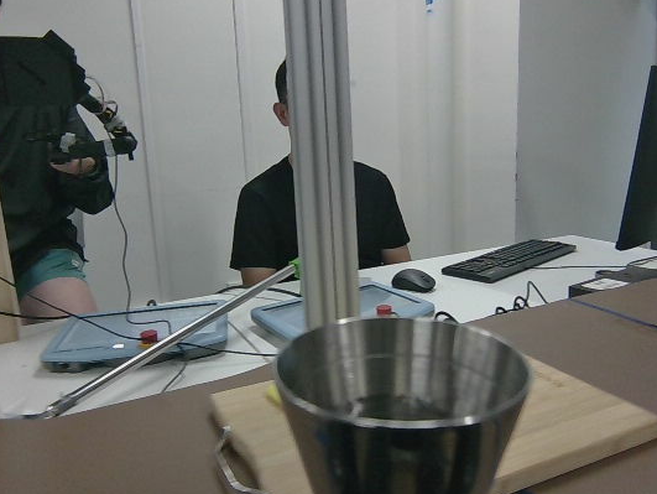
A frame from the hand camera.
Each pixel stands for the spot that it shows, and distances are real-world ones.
How much distance lies between the spot at column 81, row 429 and the spot at column 286, row 299, point to point?

62 cm.

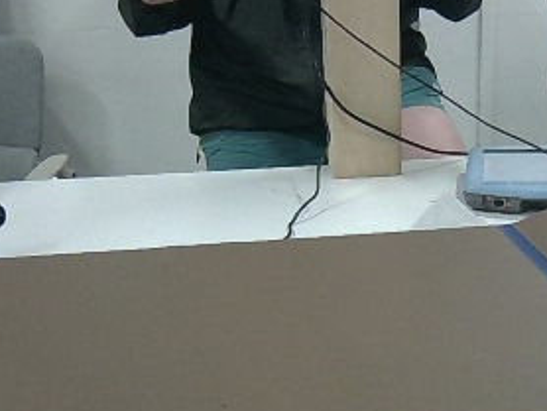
How much distance lies between the spot at column 99, row 282 and the spot at column 126, row 390, point to point?

16 cm.

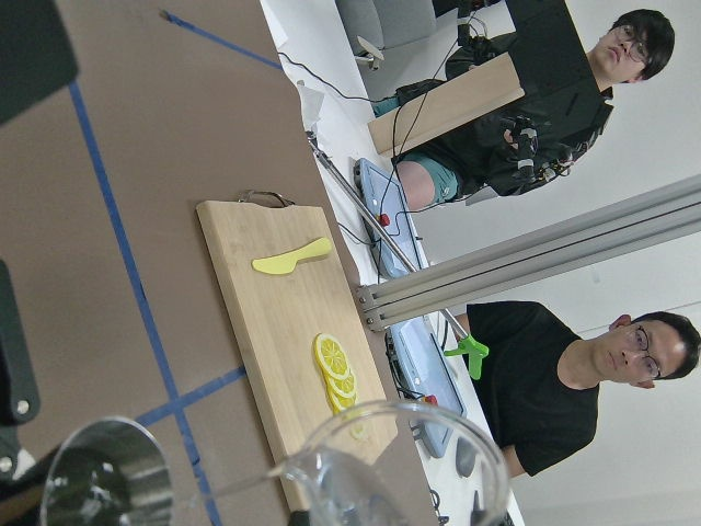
How much distance lies between the spot at column 653, row 327 and the spot at column 140, row 16, point to point?

136 cm.

